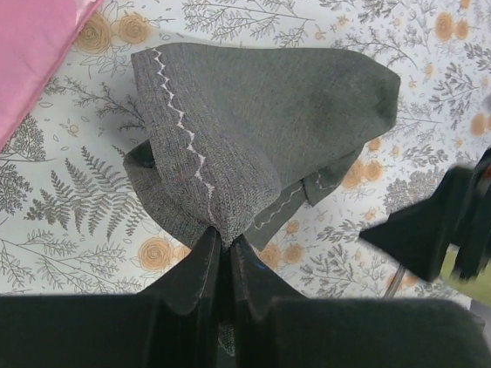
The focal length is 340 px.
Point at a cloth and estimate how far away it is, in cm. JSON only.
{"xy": [246, 123], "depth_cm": 36.6}
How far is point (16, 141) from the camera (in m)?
0.316
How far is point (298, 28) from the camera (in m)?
0.409
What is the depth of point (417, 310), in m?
0.033
